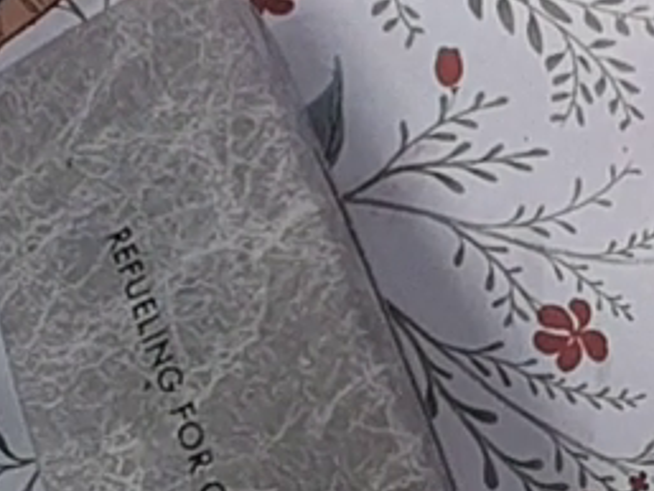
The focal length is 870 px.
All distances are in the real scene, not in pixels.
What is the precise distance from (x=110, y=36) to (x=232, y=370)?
2.83 inches

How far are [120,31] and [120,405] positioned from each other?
73mm

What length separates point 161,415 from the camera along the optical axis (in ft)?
0.460

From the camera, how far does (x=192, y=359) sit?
0.141 m

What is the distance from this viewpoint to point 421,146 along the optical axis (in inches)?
7.05

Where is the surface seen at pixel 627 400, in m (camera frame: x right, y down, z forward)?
(0.057, 0.028, 0.155)

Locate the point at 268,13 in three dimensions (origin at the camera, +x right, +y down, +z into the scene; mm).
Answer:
(-13, -54, 197)

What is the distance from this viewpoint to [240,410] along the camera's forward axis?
13.7 centimetres

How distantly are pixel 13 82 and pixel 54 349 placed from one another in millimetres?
58

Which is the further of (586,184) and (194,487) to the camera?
(586,184)

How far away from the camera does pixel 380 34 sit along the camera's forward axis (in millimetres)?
188

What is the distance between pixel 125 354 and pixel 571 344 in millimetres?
82

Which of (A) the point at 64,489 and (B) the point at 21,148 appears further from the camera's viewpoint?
(B) the point at 21,148

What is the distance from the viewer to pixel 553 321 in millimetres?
162

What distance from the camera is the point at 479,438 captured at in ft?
0.524

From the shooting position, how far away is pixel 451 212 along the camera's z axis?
0.173 meters

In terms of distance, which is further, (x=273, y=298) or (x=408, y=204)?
(x=408, y=204)

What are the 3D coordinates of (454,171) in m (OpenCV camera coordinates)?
(0.026, -0.015, 0.175)

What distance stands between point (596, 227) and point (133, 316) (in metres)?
0.089

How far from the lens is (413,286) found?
0.171m

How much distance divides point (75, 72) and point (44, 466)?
0.076 m
